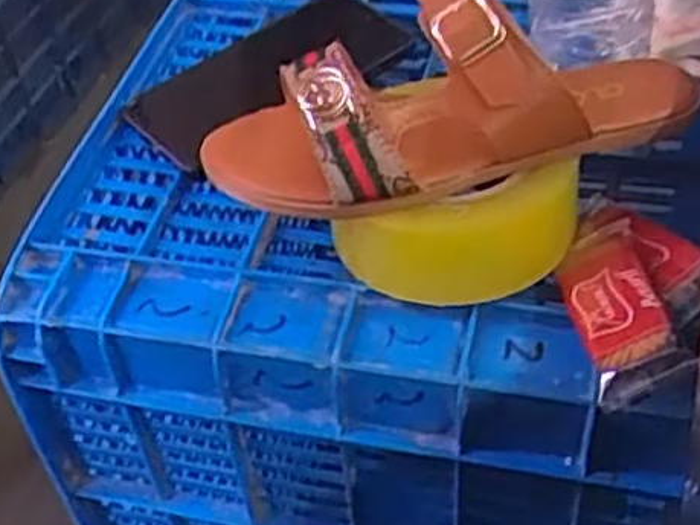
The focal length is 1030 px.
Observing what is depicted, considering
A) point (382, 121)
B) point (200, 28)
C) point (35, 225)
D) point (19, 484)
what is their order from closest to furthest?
point (382, 121) → point (35, 225) → point (200, 28) → point (19, 484)

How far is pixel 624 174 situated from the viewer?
1.758ft

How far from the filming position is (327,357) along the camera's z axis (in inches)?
18.48

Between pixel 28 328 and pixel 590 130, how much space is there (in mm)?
287

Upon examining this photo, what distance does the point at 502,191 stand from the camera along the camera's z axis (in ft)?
1.51

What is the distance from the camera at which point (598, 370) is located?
0.44m

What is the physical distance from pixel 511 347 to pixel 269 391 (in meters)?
0.12

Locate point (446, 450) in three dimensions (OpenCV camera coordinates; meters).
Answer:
(0.046, 0.090, 0.491)

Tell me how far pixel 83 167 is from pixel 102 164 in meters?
0.01

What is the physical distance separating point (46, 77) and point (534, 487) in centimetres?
139.1

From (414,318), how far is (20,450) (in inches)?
34.27

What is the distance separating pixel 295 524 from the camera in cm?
59.1

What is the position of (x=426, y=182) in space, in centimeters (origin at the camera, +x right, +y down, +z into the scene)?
(3.4, -3.6, 45.5)

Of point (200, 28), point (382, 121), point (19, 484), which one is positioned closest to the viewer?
point (382, 121)

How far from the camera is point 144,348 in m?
0.51

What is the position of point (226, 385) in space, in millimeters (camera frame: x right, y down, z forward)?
(-60, 60, 506)

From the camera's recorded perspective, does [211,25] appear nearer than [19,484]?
Yes

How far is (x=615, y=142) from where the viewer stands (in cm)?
47.1

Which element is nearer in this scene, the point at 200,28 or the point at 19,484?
the point at 200,28

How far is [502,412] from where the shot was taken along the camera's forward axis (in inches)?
18.38

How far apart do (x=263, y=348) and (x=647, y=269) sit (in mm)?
182

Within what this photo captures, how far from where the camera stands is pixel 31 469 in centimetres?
121.1

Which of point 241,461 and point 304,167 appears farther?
point 241,461
